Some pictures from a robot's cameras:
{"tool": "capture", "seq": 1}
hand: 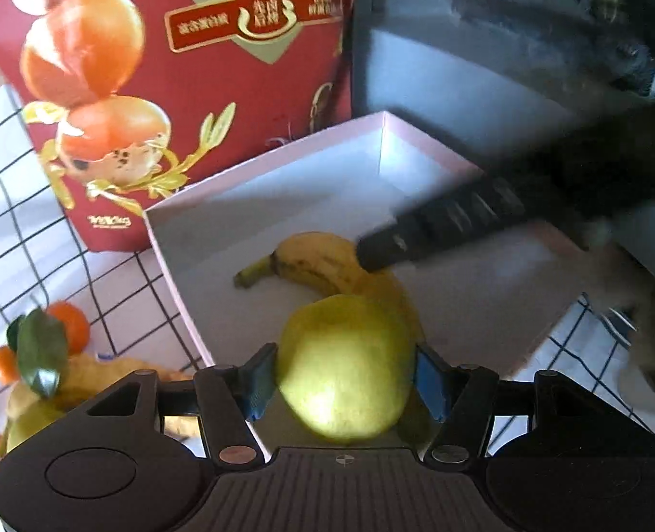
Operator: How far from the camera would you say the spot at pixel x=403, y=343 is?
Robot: 124mm.
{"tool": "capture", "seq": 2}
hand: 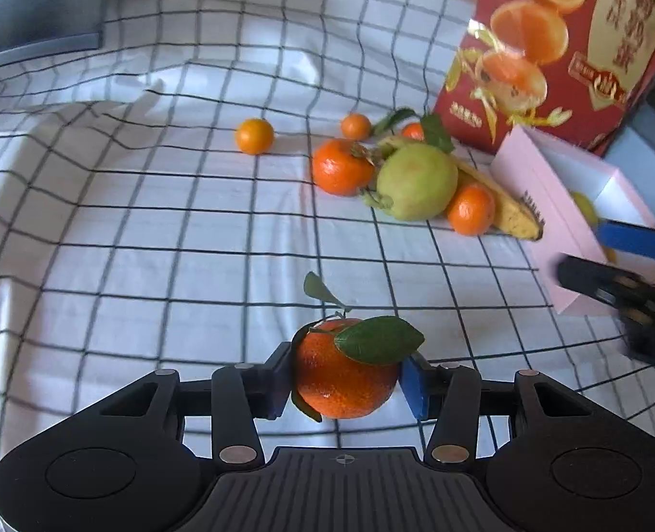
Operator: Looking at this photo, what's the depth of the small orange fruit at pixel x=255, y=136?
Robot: 282mm.
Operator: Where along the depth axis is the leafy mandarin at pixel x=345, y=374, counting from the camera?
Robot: 125mm.
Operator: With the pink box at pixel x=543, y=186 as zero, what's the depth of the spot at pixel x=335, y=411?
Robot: -154mm.
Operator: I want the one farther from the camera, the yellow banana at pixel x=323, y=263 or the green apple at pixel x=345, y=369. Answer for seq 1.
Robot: The yellow banana.
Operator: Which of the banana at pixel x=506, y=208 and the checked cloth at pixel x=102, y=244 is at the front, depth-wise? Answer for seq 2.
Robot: The checked cloth.
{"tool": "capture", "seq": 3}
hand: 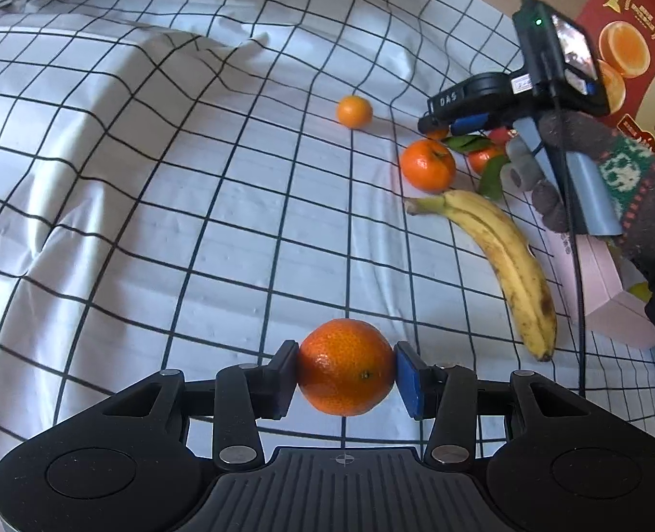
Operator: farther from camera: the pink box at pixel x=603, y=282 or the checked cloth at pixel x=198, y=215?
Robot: The pink box.
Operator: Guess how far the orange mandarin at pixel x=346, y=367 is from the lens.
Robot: 123mm.
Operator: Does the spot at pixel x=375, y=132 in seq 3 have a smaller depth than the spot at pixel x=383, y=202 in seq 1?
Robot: Nope.
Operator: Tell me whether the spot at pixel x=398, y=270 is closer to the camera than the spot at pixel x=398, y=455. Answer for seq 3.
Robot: Nope.
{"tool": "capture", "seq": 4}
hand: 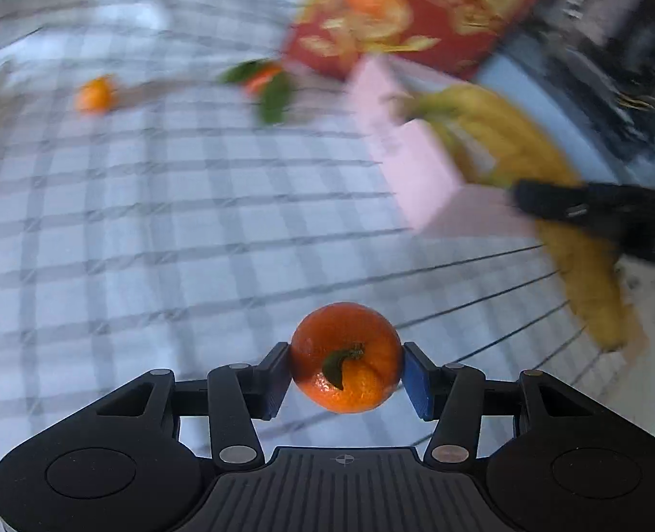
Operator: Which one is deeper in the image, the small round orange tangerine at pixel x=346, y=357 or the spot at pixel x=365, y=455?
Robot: The small round orange tangerine at pixel x=346, y=357.
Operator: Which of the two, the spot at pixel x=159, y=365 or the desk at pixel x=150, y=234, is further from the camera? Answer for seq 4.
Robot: The desk at pixel x=150, y=234.
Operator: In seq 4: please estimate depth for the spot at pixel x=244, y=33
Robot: 336mm.
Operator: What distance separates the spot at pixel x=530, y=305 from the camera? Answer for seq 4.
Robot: 315mm.
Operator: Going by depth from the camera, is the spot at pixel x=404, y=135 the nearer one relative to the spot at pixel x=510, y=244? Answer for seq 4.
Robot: Yep.
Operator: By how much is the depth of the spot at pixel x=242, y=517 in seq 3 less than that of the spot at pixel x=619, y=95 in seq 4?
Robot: 262mm.
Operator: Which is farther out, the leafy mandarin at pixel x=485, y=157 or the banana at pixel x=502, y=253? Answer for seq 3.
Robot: The leafy mandarin.
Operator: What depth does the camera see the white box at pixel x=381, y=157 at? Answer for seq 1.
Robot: 294mm.
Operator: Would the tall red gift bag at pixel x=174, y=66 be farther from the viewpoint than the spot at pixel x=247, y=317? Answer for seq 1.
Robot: Nope.
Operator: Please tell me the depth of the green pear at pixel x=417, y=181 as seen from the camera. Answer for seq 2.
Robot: 246mm.
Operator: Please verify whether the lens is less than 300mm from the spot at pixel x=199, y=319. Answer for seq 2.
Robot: Yep.
